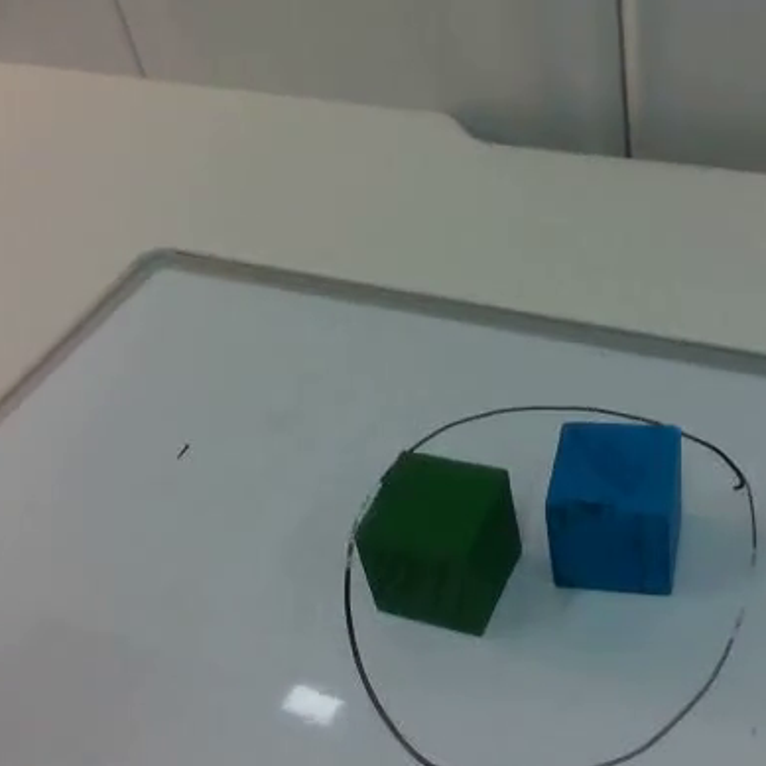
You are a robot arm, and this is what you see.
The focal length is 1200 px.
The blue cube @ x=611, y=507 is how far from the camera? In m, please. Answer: Somewhere near 0.457m.
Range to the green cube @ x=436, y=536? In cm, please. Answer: About 46.8cm.
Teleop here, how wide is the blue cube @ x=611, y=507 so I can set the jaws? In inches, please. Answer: I'd estimate 2.0in.
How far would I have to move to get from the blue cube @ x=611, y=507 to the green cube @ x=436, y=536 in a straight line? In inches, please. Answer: About 2.7in.
